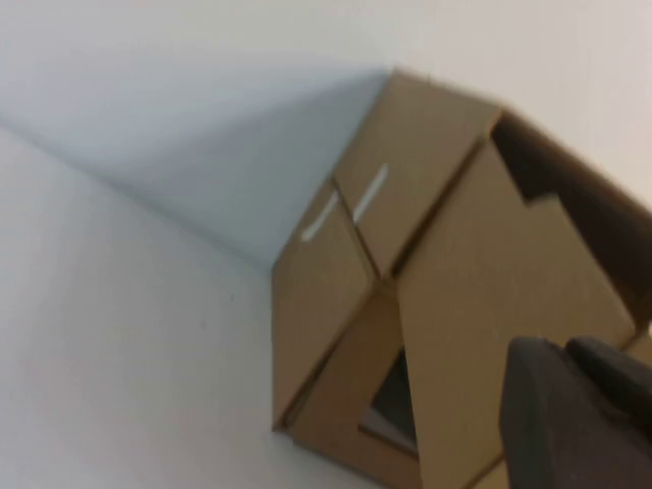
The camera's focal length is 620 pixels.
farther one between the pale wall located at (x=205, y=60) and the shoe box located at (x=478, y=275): pale wall
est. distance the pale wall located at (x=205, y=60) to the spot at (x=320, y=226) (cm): 20.9
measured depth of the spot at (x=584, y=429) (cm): 8.1
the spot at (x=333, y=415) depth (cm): 43.9
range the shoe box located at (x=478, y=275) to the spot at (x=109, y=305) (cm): 29.5
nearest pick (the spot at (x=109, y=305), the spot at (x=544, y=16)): spot at (x=109, y=305)
